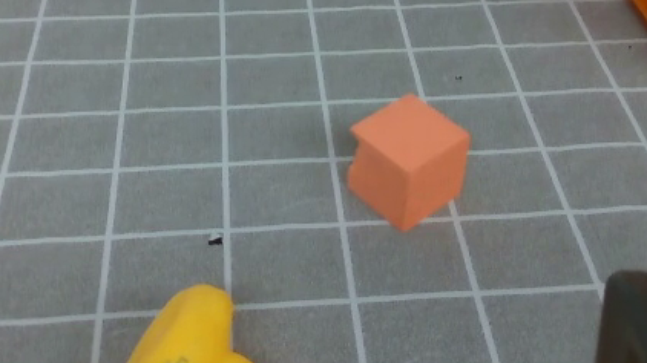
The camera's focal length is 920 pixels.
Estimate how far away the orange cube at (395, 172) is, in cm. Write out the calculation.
Real span ≈ 5.1 cm
Endpoints: (370, 204), (442, 115)
Span in pixels = √((442 − 370)² + (204 − 115)²) = 114 px
Distance from the camera = focal length × real span / span in pixels = 920 × 5.1 / 114 = 41.2 cm
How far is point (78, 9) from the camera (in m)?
0.532
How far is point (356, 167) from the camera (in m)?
0.413
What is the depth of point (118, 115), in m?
0.462
